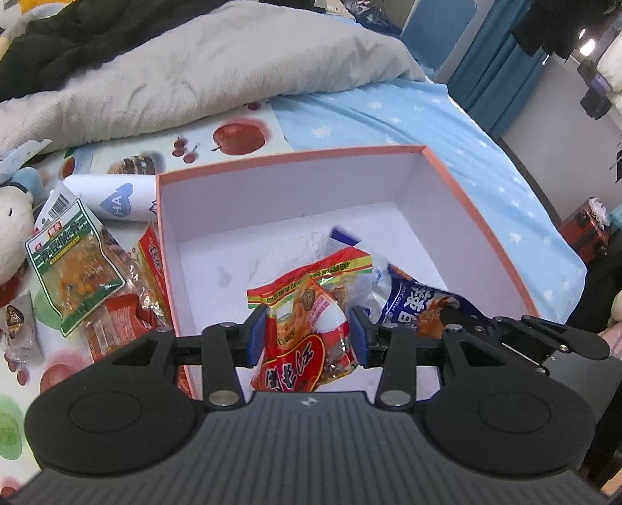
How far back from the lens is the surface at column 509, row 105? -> 1584 mm
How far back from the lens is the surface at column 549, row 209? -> 1620 mm
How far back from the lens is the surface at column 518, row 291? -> 268 mm
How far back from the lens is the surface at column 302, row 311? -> 140 mm
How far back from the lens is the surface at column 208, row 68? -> 417 mm
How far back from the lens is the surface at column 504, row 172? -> 617 mm
